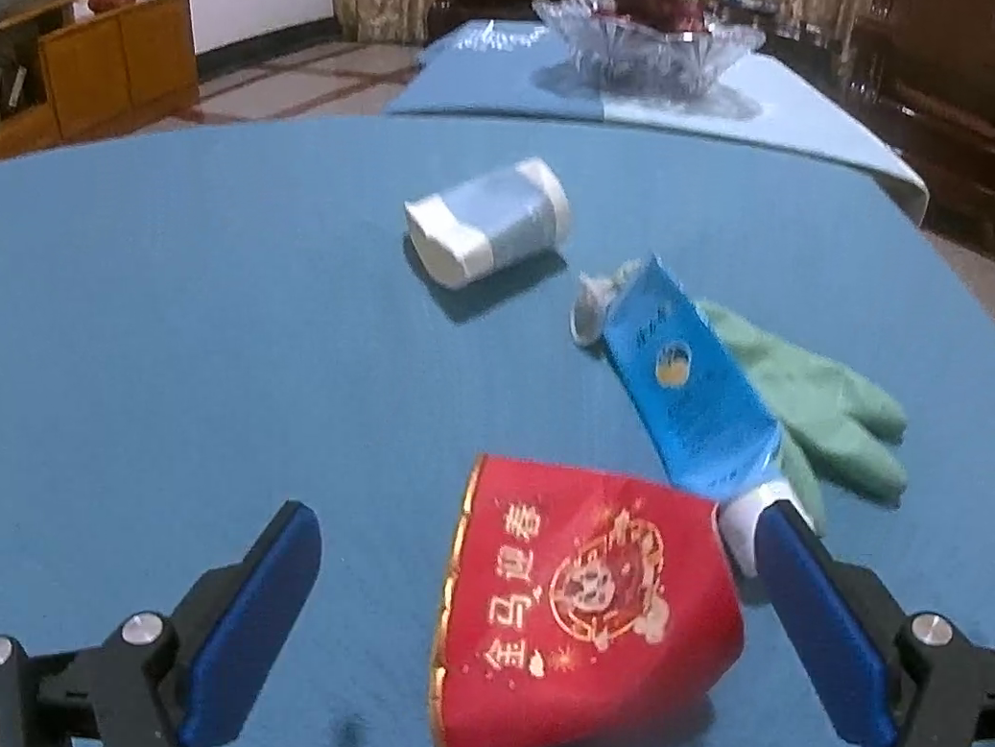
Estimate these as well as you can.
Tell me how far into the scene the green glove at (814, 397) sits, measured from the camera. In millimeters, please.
230 millimeters
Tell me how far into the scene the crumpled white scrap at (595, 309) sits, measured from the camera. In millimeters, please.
262 millimeters
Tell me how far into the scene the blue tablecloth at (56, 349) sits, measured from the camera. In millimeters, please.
244 millimeters
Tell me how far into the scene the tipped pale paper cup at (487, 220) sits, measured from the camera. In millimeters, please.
291 millimeters
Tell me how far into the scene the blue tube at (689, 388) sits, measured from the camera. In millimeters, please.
221 millimeters
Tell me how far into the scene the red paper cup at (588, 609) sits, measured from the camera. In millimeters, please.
125 millimeters
